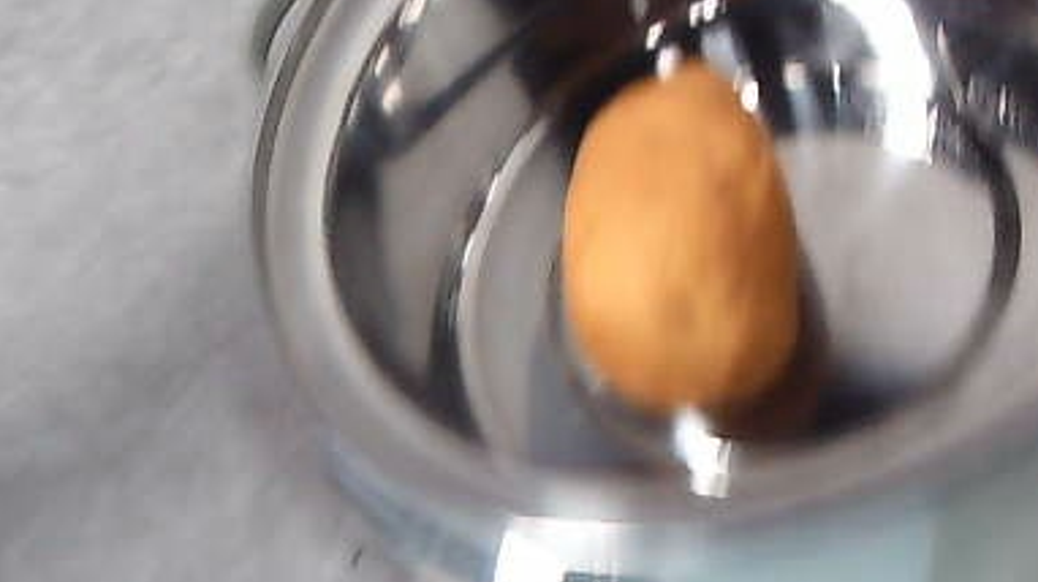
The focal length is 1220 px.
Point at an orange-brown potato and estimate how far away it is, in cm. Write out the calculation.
Position in the image: (677, 248)
Opposite edges: (674, 69), (684, 404)
Apparent size = sqrt((684 - 674)^2 + (404 - 69)^2) = 335 px
Real size ≈ 8.8 cm
Distance from the camera = focal length * real size / apparent size = 1220 * 8.8 / 335 = 32.0 cm
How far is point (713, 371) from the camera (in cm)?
30.8
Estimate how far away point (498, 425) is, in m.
0.369
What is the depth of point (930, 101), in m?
0.347
